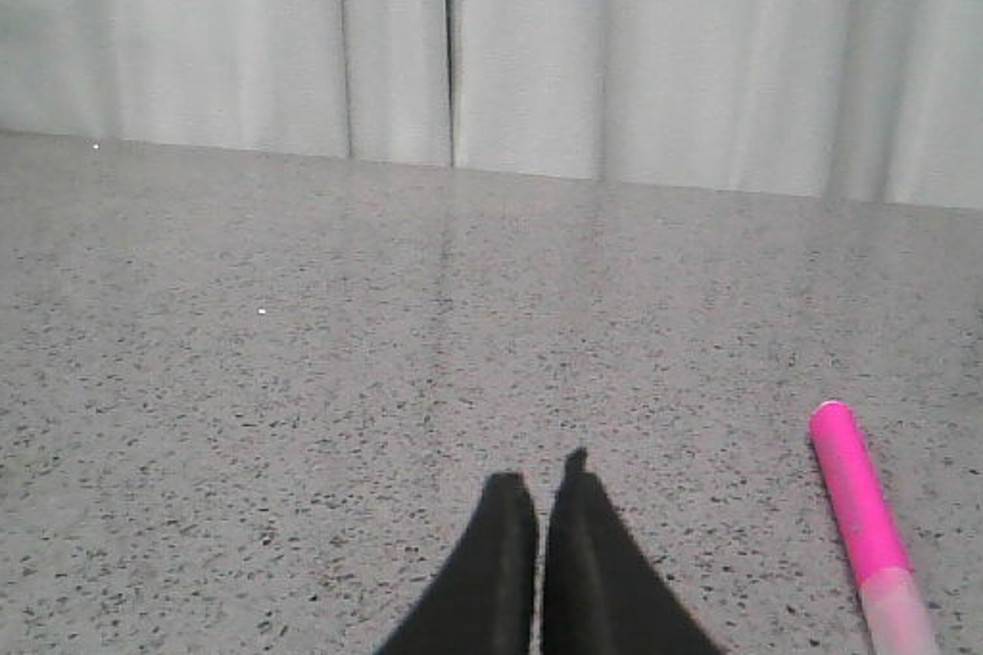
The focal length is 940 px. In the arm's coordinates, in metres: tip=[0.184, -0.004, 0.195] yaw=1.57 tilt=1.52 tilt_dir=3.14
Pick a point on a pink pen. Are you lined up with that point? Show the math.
Pink pen: pixel (872, 544)
Going straight down, the gripper lands: below the picture
Offset right in the picture ≈ 0.100 m
Offset up in the picture ≈ 0.117 m
Picture right, in the arm's axes = (cos(yaw), sin(yaw)) = (cos(1.57), sin(1.57)) = (0.001, 1.000)
Picture up, in the arm's axes = (-sin(yaw), cos(yaw)) = (-1.000, 0.001)
Move = offset right × picture right + offset up × picture up = 0.100 × (0.001, 1.000) + 0.117 × (-1.000, 0.001) = (-0.117, 0.100) m
New position = tip + move = (0.184, -0.004) + (-0.117, 0.100) = (0.067, 0.096) m
Length of the move = √((-0.117)² + 0.100²) = 0.154 m
Lined up (within 0.02 m)? 0.154 ≥ 0.02, so no
